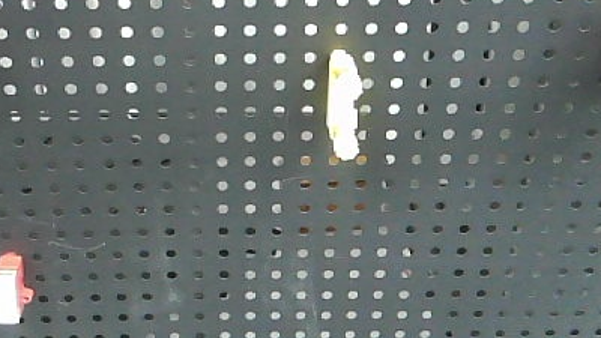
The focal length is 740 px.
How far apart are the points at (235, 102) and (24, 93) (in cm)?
11.2
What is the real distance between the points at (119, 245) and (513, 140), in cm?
23.6
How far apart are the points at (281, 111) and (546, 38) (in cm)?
14.5
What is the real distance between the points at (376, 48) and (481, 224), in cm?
13.2
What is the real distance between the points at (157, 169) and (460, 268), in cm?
19.5
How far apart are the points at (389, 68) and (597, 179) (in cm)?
14.5
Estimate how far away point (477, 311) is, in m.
0.467
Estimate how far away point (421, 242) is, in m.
0.442
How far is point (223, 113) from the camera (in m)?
0.405
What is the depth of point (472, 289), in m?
0.459
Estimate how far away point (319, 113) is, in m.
0.405
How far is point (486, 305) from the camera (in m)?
0.466
